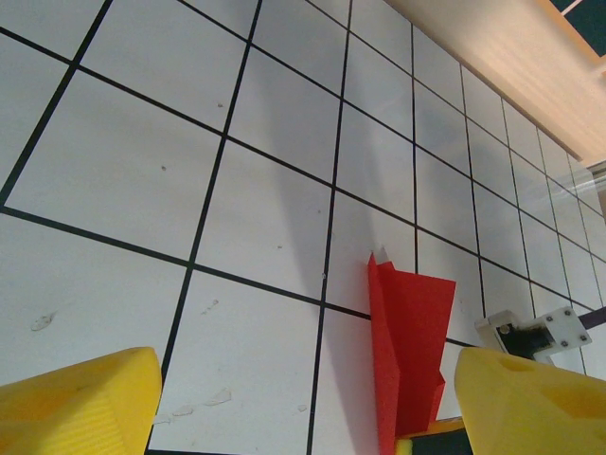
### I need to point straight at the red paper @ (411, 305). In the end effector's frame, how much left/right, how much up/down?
It's 8.1 centimetres to the right and 10.5 centimetres down.

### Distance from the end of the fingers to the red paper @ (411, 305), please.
The red paper @ (411, 305) is 20.7 centimetres away.

